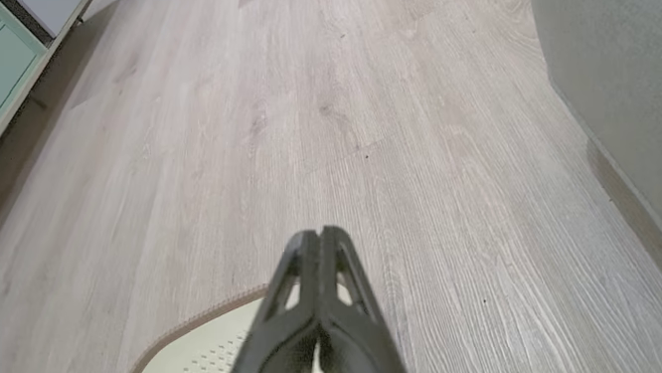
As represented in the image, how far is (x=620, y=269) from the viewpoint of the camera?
0.525m

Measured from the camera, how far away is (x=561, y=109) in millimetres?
693

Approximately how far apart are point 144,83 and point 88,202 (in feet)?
1.699

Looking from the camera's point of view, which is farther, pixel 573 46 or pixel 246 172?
pixel 246 172

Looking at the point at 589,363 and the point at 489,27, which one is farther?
the point at 489,27

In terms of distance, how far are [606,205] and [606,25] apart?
0.294m

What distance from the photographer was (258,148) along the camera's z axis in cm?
100.6

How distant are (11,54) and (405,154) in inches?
60.86

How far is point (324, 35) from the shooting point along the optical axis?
118.7cm

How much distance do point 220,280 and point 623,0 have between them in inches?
26.71

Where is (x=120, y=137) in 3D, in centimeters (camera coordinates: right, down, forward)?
(-60.3, -13.8, 139.8)

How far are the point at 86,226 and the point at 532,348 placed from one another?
3.333 ft

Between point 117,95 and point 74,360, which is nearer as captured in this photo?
point 74,360

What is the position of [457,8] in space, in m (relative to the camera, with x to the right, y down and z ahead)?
(0.254, -0.355, 0.981)

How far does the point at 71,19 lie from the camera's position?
2.025m

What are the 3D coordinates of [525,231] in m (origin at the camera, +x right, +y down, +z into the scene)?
(0.233, 0.054, 0.605)

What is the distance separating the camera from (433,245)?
65.4 centimetres

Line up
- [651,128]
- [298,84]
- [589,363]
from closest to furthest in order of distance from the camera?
1. [651,128]
2. [589,363]
3. [298,84]

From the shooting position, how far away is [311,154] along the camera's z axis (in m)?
0.906

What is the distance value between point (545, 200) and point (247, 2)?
129.9cm

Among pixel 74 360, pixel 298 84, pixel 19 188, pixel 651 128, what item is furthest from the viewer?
pixel 19 188

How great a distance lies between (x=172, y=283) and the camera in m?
0.869

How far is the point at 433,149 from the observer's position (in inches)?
30.12
